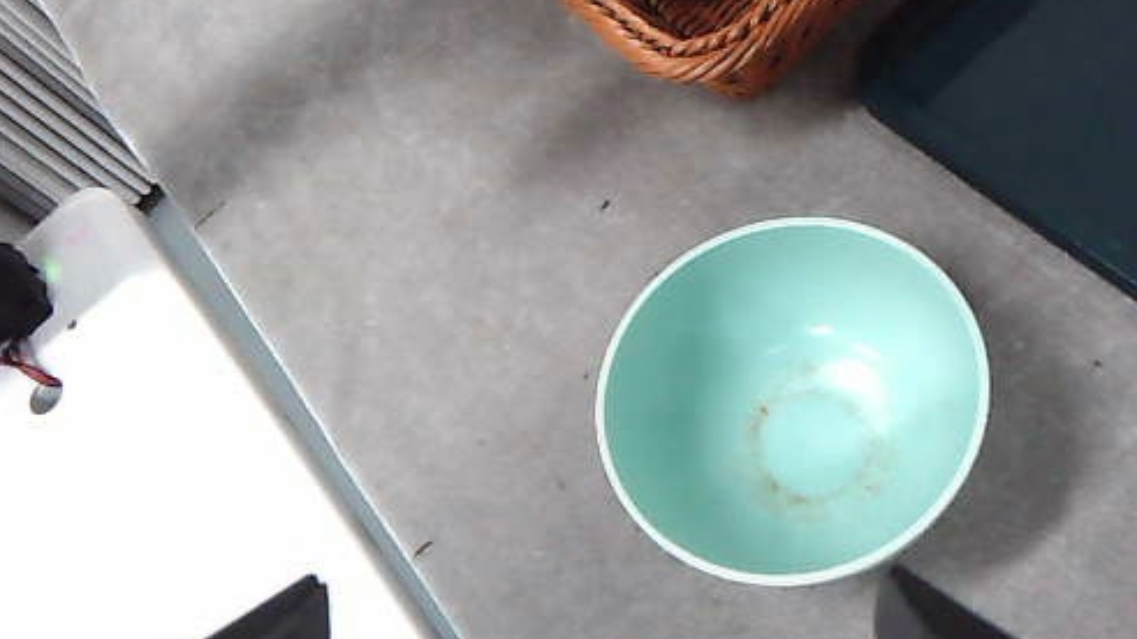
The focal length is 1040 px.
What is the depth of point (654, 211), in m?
0.429
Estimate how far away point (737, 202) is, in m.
0.417
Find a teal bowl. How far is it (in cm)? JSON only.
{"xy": [793, 408], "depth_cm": 37.3}
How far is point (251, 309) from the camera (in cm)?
48.1
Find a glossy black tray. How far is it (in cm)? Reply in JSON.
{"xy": [1110, 61], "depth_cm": 37.9}
